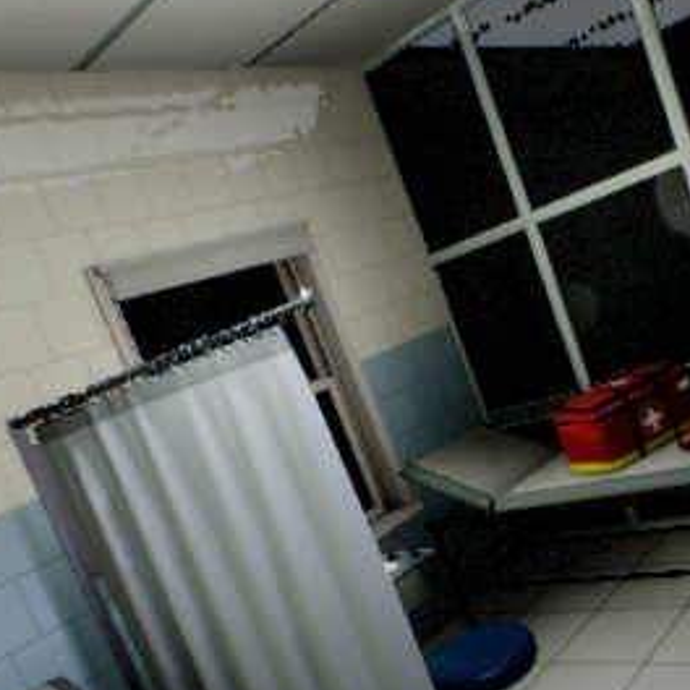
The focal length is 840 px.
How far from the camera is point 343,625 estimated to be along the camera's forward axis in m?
2.32

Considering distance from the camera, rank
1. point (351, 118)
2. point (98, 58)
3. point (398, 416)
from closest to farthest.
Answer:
point (98, 58)
point (398, 416)
point (351, 118)

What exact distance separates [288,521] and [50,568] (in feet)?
5.02

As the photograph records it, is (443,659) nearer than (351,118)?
Yes

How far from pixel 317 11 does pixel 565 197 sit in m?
1.62

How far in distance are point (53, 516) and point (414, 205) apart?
10.3 feet

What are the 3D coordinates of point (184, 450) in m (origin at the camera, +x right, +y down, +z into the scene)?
(-0.47, 0.33, 2.56)

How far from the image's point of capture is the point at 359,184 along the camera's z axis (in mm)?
5196

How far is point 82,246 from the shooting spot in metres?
3.88

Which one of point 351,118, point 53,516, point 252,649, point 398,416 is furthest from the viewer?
point 351,118

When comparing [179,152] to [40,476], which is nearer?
[40,476]

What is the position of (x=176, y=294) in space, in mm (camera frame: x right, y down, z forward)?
(-811, -229, 4353)

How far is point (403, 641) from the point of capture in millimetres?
2181

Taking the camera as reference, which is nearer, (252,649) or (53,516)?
(252,649)

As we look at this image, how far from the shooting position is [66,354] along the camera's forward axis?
3.70 m

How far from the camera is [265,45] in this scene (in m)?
4.53

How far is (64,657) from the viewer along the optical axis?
335cm

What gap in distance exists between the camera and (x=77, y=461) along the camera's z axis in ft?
9.64

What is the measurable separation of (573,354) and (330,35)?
2.22m

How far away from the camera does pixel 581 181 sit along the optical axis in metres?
4.61

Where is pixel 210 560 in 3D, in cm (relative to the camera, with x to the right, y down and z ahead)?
(-41, 68, 263)

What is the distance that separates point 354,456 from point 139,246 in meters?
1.63

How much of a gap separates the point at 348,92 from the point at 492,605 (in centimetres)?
322
